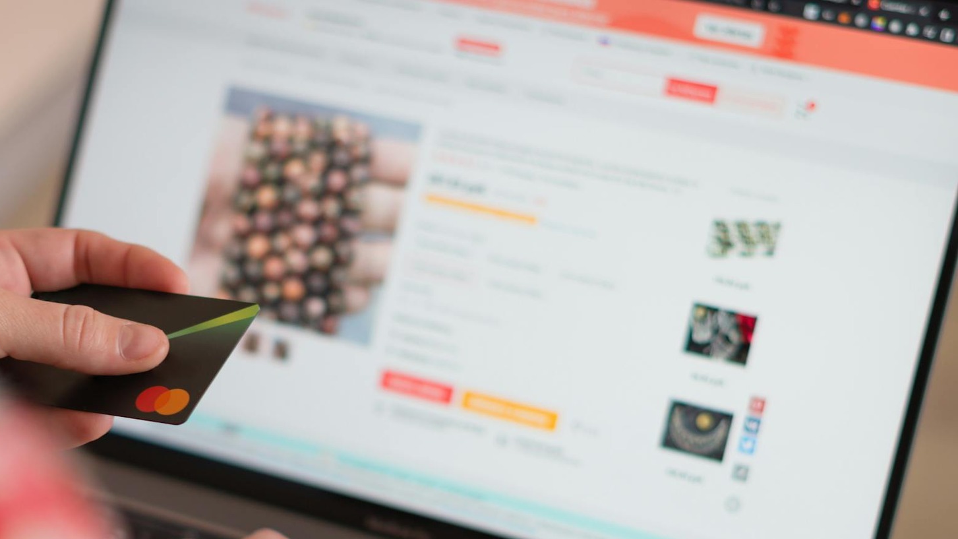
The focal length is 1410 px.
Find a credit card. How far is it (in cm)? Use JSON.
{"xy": [155, 385], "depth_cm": 48.0}
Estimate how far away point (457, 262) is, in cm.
61.4
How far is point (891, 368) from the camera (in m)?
0.56
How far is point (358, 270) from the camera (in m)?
0.63
